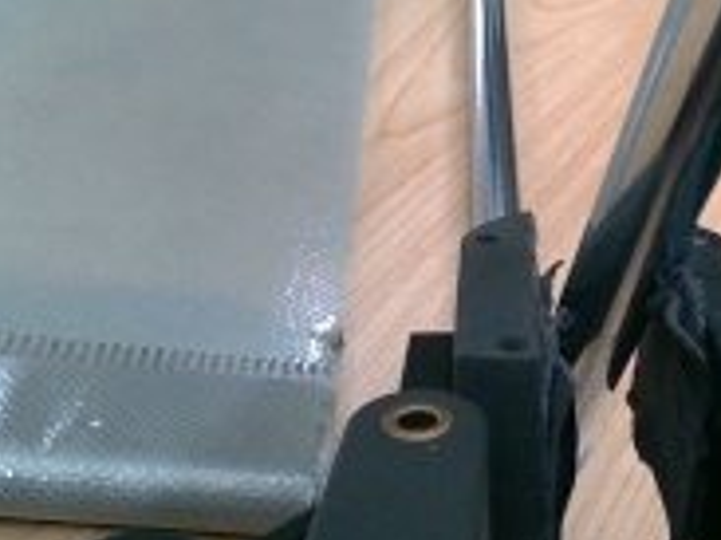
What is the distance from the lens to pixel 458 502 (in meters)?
0.063

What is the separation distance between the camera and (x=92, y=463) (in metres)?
0.134

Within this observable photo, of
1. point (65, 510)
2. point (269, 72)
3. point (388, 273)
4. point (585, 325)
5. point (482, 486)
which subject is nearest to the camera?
point (482, 486)

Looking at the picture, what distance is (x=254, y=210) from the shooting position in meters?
0.171

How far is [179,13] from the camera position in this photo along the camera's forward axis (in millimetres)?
209

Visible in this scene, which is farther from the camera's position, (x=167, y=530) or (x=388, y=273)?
(x=388, y=273)

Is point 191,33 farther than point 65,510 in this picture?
Yes

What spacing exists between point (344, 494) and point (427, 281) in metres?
0.101

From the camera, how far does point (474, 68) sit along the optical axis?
0.686ft

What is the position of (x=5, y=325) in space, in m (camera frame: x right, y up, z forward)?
(-0.056, -0.009, 0.149)

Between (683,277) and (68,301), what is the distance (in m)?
0.106

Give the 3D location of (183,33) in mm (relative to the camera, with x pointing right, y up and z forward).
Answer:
(-39, 54, 204)

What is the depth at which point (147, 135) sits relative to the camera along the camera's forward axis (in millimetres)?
181

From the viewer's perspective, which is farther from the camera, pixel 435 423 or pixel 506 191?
pixel 506 191

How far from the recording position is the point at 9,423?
13.7cm

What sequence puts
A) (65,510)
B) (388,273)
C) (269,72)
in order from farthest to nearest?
(269,72) > (388,273) > (65,510)

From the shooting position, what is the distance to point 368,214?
17.3 centimetres

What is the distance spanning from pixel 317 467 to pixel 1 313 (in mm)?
58

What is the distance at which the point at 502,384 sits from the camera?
0.253 ft

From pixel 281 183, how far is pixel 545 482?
0.360 ft

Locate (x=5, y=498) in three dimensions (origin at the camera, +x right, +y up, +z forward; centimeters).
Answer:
(-4.9, -3.2, 12.9)

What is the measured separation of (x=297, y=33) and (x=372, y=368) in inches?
3.80
